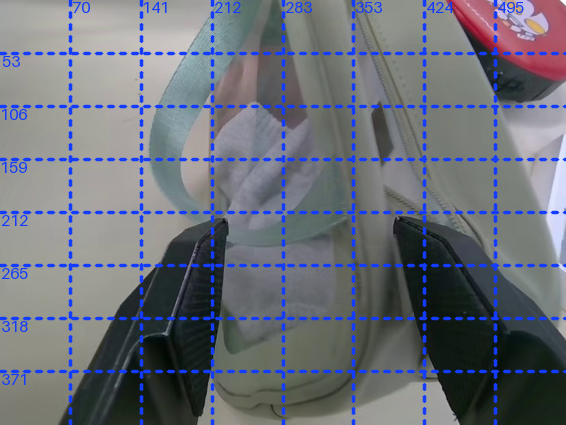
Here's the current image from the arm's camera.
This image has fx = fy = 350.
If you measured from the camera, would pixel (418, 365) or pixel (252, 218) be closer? pixel (418, 365)
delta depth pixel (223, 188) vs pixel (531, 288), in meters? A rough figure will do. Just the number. 0.10
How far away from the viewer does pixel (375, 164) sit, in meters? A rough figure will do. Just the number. 0.10
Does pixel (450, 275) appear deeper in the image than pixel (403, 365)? no
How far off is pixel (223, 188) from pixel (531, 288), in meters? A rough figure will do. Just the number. 0.15
